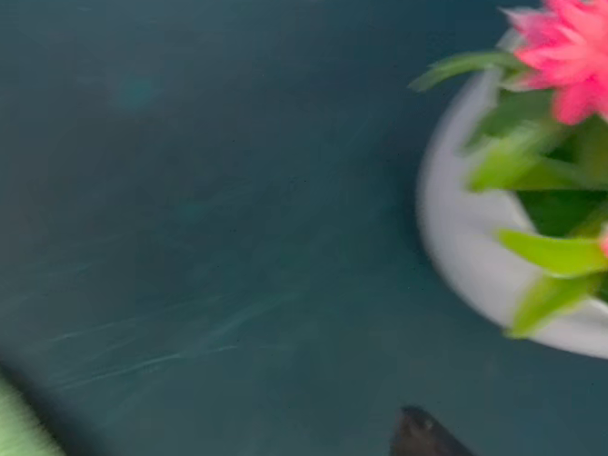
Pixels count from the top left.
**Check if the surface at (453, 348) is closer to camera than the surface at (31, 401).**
No.

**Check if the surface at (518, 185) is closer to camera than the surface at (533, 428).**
Yes.

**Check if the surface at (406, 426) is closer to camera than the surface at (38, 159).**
Yes.

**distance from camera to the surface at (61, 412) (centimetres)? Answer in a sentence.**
The estimated depth of the surface at (61, 412) from the camera is 22.2 cm.

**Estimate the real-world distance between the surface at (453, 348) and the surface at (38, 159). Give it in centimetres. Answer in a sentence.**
The surface at (453, 348) and the surface at (38, 159) sit about 17.8 cm from each other.

